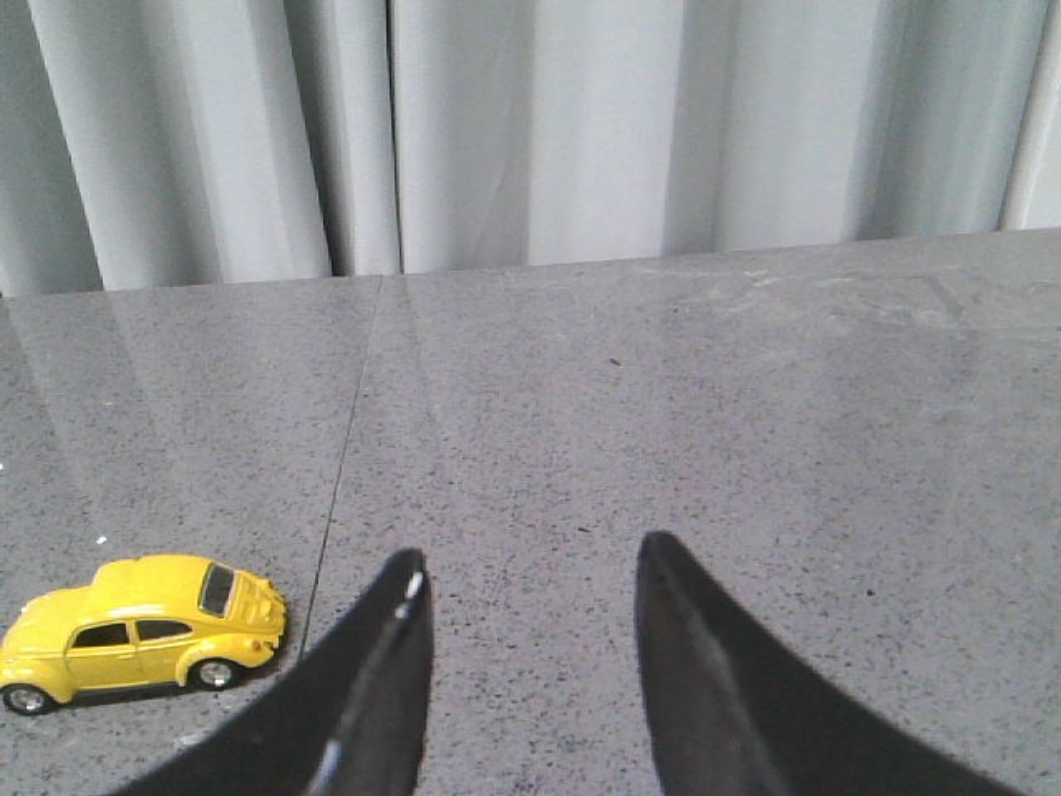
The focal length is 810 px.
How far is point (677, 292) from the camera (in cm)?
63.5
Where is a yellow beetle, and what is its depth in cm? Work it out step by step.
Location: (186, 621)
Opposite edges: (130, 560), (147, 683)
Size in pixels = sqrt((147 - 130)^2 + (683 - 560)^2) = 124 px
Real size ≈ 4.7 cm
Depth = focal length * real size / size in pixels = 810 * 4.7 / 124 = 30.7 cm
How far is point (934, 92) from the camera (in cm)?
68.1
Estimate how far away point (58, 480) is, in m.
0.445
